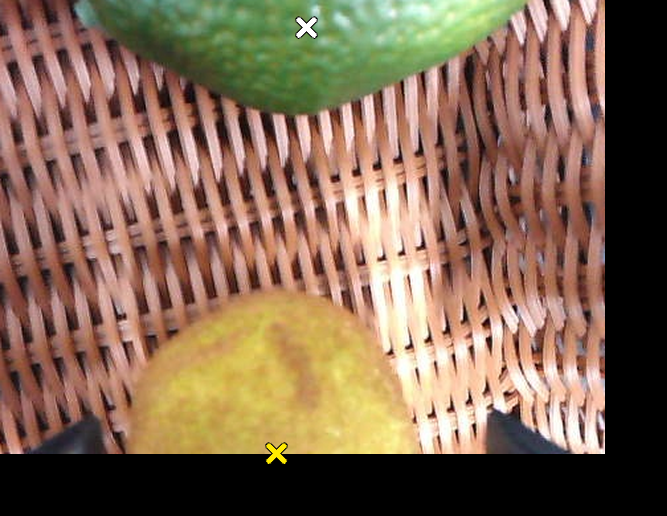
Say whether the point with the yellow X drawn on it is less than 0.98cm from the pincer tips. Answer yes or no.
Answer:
No.
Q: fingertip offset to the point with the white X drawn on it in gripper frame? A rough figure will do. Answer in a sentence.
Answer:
0cm right, 8cm up and 1cm back to reach the point with the white X drawn on it.
